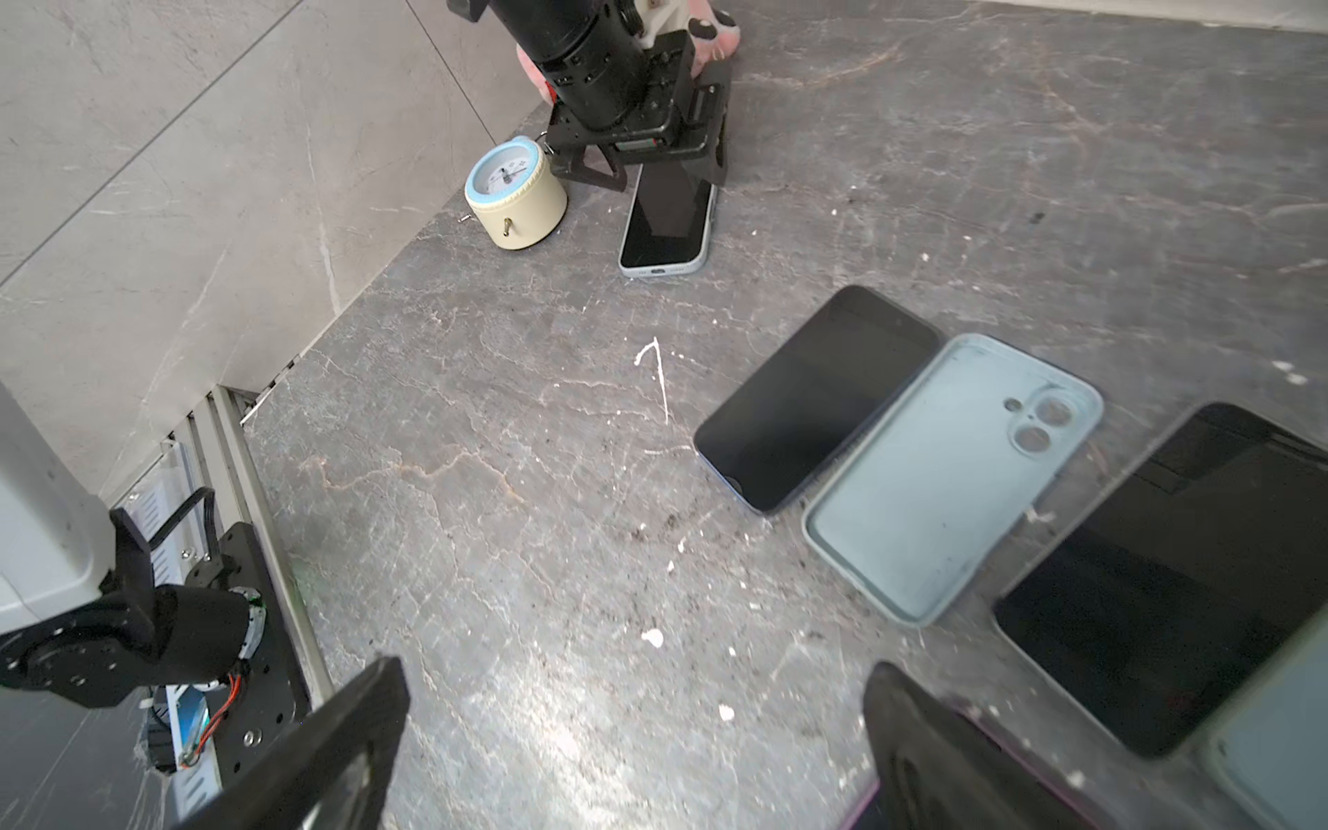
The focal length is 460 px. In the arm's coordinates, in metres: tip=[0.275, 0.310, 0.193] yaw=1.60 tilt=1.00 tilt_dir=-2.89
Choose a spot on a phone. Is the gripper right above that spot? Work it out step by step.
Phone: at (772, 436)
Where the gripper would land: (743, 682)
Error right in the picture: about 0.034 m
Error up in the picture: about 0.125 m
Picture right, in the arm's axes = (cos(yaw), sin(yaw)) = (cos(1.60), sin(1.60)) = (-0.029, 1.000)
Picture up, in the arm's axes = (-sin(yaw), cos(yaw)) = (-1.000, -0.029)
Move = error right * picture right + error up * picture up = 0.034 * (-0.029, 1.000) + 0.125 * (-1.000, -0.029) = (-0.126, 0.030) m
New position = tip + move = (0.275, 0.310) + (-0.126, 0.030) = (0.149, 0.340) m
Length of the move = sqrt((-0.126)^2 + 0.030^2) = 0.130 m
Lined up (within 0.02 m)? 0.130 >= 0.02, so no
